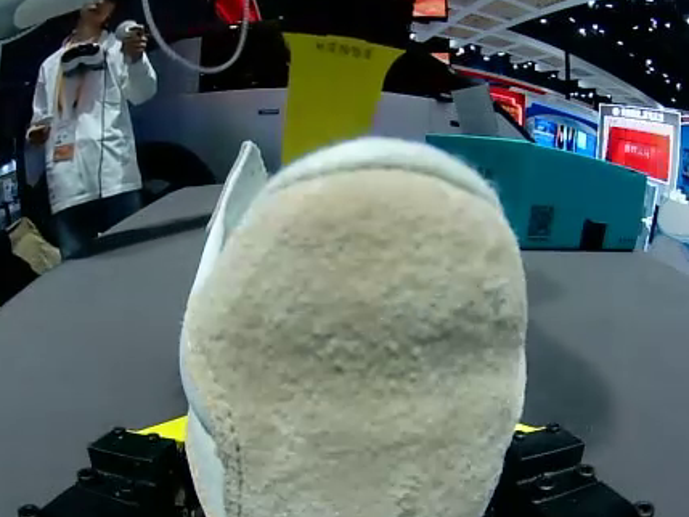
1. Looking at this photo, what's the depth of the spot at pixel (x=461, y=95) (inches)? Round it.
Roughly 33 inches.
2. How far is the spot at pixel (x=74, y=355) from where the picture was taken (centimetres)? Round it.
Roughly 18 centimetres.
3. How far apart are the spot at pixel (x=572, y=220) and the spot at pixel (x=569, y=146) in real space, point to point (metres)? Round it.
Roughly 5.41 metres.
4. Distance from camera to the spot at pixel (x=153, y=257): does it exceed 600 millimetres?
No.
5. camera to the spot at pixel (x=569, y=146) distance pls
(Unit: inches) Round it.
Roughly 171 inches.
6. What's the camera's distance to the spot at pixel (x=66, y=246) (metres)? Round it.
Roughly 0.95 metres.
